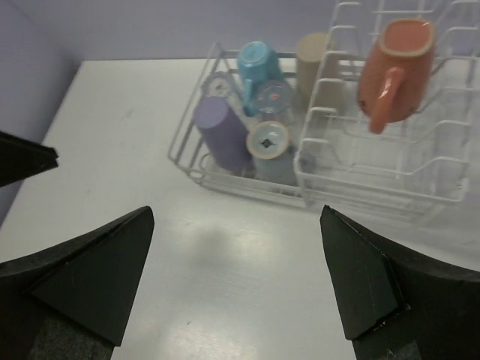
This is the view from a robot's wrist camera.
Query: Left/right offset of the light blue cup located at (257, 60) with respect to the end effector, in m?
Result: 0.021 to the right
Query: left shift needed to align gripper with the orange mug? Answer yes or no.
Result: No.
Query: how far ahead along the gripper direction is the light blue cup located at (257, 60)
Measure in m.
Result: 0.385
